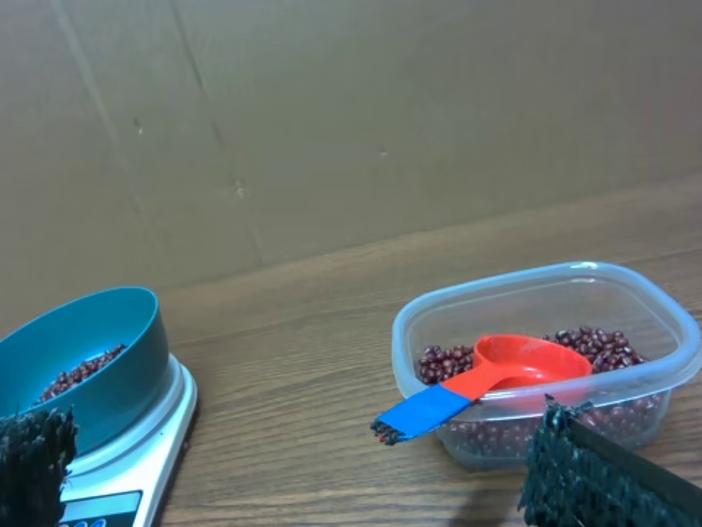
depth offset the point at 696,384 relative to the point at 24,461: 246 mm
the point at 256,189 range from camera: 608 mm
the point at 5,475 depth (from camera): 70 mm
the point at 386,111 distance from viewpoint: 566 mm
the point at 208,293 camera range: 619 mm
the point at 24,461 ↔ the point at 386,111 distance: 544 mm
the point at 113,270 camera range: 658 mm
